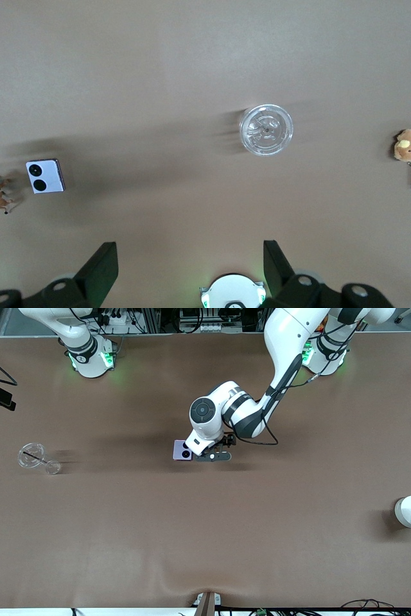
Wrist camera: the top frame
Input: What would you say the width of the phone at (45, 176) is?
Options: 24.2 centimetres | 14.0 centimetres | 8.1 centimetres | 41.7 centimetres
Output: 8.1 centimetres
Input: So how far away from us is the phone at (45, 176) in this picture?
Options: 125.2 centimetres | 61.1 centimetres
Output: 61.1 centimetres
